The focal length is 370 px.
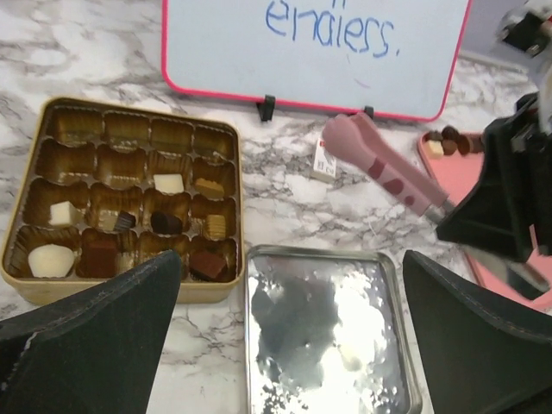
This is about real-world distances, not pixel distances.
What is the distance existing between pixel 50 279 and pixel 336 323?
10.45 inches

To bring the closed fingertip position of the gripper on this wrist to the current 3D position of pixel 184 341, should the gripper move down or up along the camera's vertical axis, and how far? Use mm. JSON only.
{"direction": "down", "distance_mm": 103}

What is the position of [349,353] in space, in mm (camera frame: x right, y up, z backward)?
(78, -154, -385)

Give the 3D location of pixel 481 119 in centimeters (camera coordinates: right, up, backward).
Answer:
(39.6, 16.9, -68.5)

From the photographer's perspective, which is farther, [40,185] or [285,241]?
[285,241]

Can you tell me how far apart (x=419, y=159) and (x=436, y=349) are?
0.508m

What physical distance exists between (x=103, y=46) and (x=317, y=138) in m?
0.293

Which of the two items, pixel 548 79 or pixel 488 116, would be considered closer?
pixel 548 79

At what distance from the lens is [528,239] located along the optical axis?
9.60 inches

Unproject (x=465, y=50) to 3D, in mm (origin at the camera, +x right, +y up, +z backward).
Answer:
(421, 348, -794)

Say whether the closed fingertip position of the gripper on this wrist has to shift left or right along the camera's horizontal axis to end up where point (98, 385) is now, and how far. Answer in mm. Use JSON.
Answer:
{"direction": "left", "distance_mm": 49}

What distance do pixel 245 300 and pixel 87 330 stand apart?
0.977 ft

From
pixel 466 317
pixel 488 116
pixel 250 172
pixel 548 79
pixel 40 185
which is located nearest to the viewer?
pixel 466 317

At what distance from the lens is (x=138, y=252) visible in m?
0.348

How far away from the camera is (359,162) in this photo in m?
0.336

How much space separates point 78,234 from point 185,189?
0.369 ft

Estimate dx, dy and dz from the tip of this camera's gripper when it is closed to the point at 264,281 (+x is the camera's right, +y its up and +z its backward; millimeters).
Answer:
(-18, -58, -247)

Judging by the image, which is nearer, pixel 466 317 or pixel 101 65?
pixel 466 317

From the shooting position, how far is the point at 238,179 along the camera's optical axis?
1.257 feet

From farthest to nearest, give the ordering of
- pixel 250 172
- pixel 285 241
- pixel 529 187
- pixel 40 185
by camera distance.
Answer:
pixel 250 172 → pixel 285 241 → pixel 40 185 → pixel 529 187

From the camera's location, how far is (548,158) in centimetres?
21.0

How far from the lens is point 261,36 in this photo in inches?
18.06

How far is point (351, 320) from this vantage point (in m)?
0.404

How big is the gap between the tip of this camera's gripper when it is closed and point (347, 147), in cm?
20.8

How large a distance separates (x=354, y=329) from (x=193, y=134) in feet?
0.894

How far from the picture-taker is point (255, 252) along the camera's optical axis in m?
0.409

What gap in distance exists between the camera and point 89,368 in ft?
0.292
